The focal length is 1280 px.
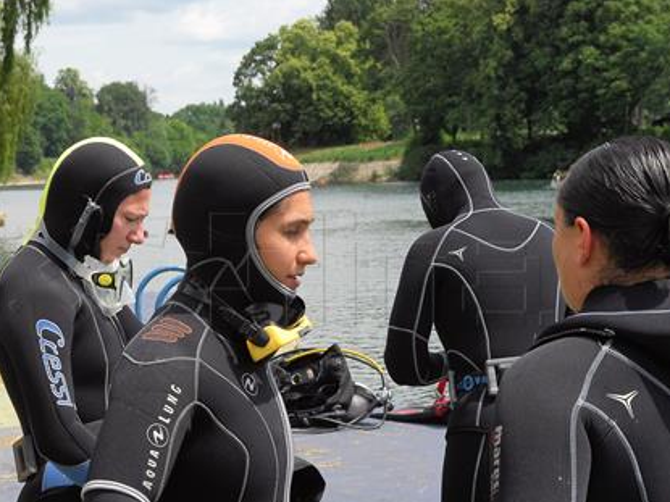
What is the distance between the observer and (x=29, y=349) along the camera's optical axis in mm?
3495

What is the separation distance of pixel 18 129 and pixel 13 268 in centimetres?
3453

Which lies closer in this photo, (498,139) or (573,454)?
(573,454)

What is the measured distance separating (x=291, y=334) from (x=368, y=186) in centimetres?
7551

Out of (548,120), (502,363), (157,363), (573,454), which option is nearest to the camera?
(573,454)

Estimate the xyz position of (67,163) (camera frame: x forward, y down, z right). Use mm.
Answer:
(3818, -261, -802)

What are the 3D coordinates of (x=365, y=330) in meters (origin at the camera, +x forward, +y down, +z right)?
(18.79, 1.16, 0.45)

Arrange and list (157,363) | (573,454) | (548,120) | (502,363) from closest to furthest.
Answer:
1. (573,454)
2. (157,363)
3. (502,363)
4. (548,120)

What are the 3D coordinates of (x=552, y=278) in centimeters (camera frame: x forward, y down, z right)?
(468, 10, 79)

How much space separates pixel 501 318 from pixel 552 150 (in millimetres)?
72733

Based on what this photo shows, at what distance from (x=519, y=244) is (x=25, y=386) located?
6.46ft

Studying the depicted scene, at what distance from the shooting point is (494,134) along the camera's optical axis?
7771cm

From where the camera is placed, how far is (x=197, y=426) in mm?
2507

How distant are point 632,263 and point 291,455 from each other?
0.92 metres

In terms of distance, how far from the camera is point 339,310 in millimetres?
21447

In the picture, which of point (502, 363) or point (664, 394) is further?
point (502, 363)

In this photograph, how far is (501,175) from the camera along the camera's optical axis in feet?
250

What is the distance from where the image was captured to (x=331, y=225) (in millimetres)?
40361

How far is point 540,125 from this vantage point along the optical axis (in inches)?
3042

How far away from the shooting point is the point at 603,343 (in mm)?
2023

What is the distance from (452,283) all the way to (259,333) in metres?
2.14

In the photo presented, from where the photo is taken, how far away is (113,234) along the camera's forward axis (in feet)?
12.7

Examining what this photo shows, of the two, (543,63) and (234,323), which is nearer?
(234,323)
